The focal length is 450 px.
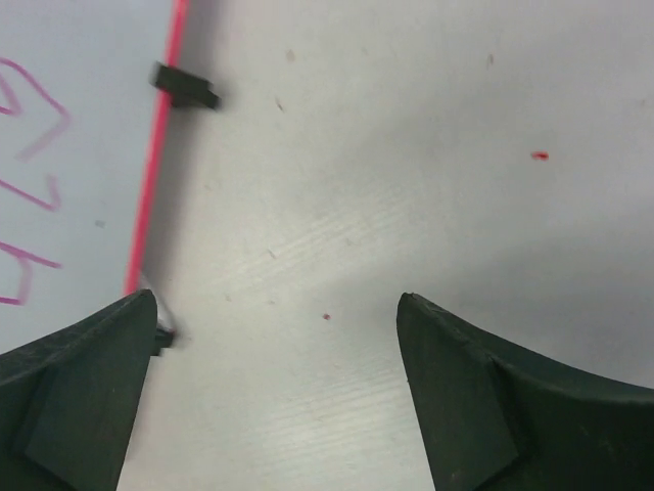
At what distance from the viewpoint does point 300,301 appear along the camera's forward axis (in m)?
0.252

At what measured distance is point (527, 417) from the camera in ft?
0.240

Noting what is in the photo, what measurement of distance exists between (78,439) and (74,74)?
0.690 feet

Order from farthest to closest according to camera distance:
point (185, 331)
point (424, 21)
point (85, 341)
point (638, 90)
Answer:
point (185, 331) > point (424, 21) > point (638, 90) > point (85, 341)

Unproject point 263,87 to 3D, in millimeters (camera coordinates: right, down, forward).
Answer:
(-38, -93, 257)

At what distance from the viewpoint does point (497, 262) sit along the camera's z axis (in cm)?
22.7

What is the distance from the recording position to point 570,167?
21.9 centimetres

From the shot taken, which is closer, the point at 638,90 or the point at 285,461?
the point at 638,90

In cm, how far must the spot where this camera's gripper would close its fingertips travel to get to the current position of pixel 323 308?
10.3

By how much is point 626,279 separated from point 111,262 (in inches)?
10.33

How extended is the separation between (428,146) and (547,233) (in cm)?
7.1

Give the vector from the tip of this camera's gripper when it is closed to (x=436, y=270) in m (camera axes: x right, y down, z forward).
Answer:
(0.073, -0.005, 0.085)

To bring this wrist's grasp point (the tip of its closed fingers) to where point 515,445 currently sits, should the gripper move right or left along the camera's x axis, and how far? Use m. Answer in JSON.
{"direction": "right", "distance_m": 0.049}

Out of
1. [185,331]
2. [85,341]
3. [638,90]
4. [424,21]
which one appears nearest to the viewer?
[85,341]

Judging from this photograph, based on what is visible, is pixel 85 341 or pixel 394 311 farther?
pixel 394 311

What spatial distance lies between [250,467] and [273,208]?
0.510 feet

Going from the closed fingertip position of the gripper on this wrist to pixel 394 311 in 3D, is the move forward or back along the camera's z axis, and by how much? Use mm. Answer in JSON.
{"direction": "forward", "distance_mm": 91}

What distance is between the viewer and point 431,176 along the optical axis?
23.4 centimetres

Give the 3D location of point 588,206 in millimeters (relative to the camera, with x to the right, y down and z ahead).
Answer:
(121, -18, 217)

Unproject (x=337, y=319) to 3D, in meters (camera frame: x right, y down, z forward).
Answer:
(0.005, 0.041, 0.247)

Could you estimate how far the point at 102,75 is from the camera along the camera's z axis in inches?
9.06

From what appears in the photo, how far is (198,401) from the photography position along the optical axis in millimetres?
270

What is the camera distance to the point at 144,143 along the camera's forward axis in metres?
0.242

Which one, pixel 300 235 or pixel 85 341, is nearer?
pixel 85 341

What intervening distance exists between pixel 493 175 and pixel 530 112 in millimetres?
34

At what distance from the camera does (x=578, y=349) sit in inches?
8.58

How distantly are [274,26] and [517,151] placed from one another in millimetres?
151
